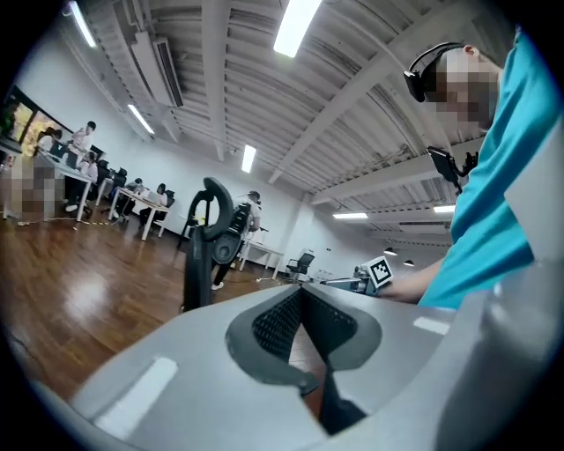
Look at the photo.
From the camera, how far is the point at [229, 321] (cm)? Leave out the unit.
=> 5.6
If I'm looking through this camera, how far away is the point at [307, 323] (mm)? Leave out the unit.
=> 86
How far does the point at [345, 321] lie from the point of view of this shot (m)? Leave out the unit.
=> 0.058
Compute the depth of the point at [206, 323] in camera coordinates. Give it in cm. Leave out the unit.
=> 5.3
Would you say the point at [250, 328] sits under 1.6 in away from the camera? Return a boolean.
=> false
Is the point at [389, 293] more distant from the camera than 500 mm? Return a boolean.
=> false
